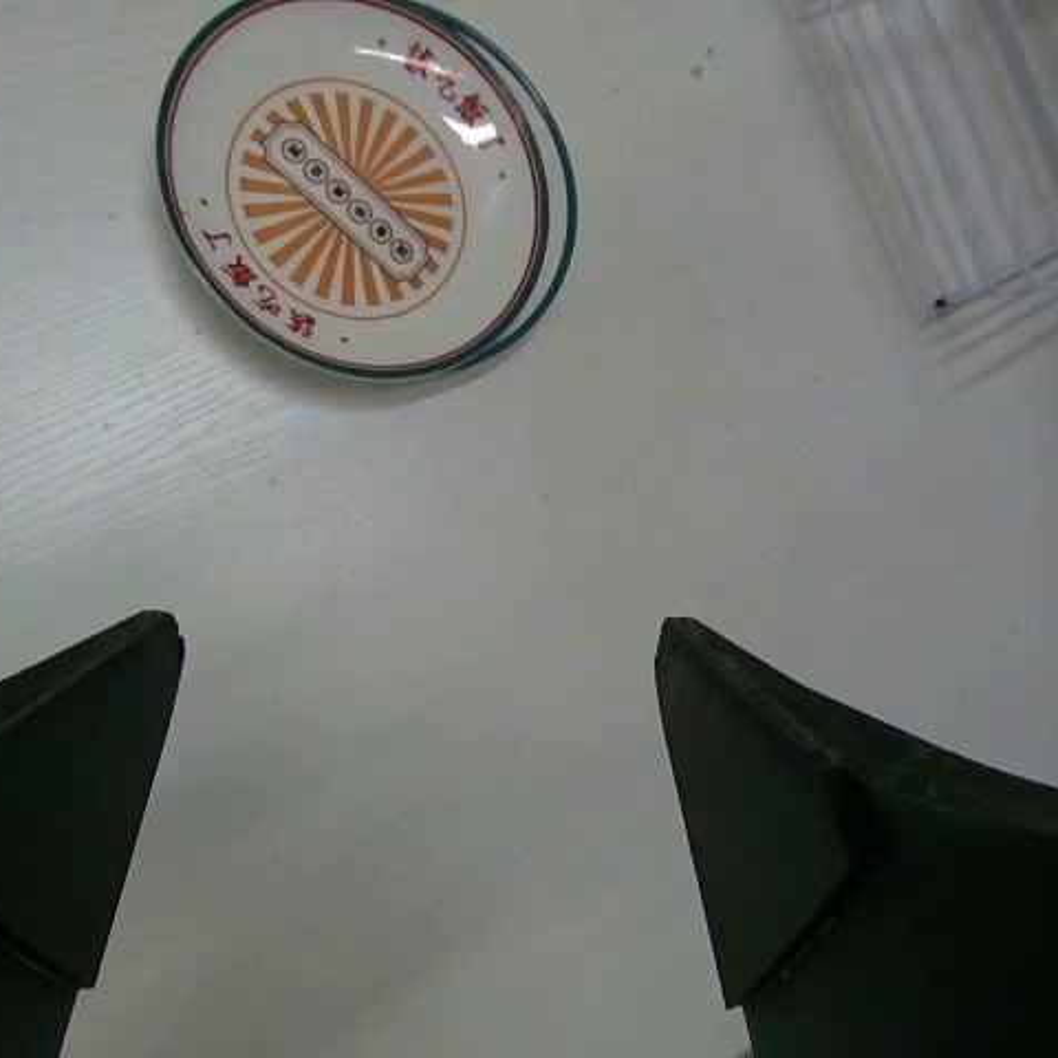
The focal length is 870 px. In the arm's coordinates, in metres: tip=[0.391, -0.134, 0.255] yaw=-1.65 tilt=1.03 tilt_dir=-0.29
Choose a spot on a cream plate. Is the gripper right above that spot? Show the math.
Cream plate: at (351, 175)
Going straight down, the gripper lands at: (257, 631)
Error right in the image ≈ 0.035 m
Error up in the image ≈ 0.208 m
Image right, in the arm's axes = (cos(yaw), sin(yaw)) = (cos(-1.65), sin(-1.65)) = (-0.079, -0.997)
Image up, in the arm's axes = (-sin(yaw), cos(yaw)) = (0.997, -0.079)
Move = error right · image right + error up · image up = 0.035 · (-0.079, -0.997) + 0.208 · (0.997, -0.079) = (0.205, -0.051) m
Goal = tip + move = (0.391, -0.134) + (0.205, -0.051) = (0.596, -0.185) m
Distance to move = √(0.205² + (-0.051)²) = 0.211 m
Lined up (within 0.02 m)? 0.211 ≥ 0.02, so no
